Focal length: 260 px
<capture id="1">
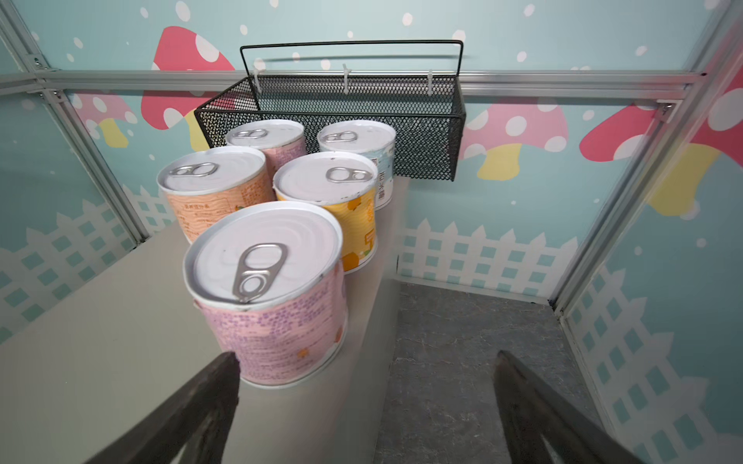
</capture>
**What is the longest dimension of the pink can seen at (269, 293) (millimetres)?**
95mm.

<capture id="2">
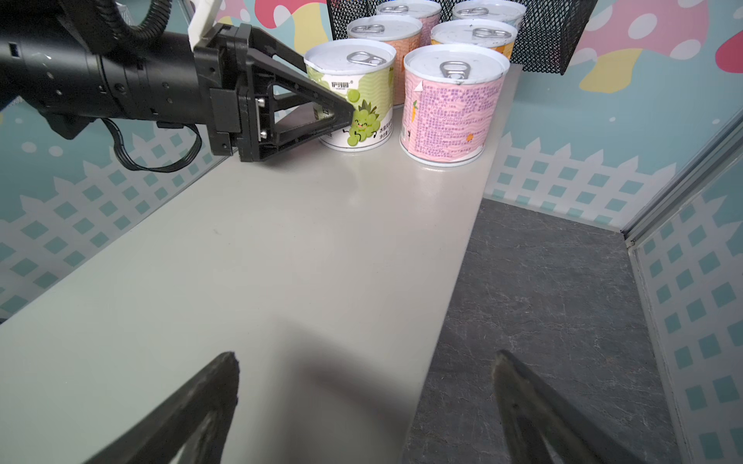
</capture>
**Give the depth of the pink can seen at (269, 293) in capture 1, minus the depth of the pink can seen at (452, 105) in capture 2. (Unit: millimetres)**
-71mm.

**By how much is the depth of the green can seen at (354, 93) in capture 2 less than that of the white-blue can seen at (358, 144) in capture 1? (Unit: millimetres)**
33mm.

